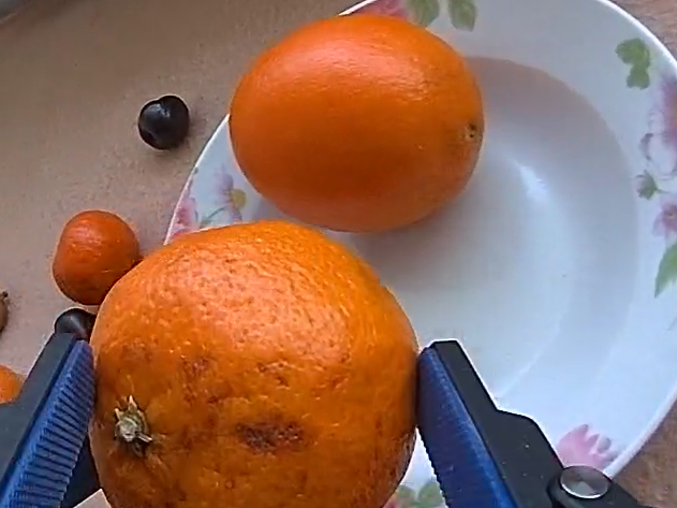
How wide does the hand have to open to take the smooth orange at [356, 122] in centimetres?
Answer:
7.4 cm
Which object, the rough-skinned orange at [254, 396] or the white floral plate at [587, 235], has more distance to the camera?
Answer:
The white floral plate
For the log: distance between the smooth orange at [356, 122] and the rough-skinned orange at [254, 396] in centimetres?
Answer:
8.8 cm
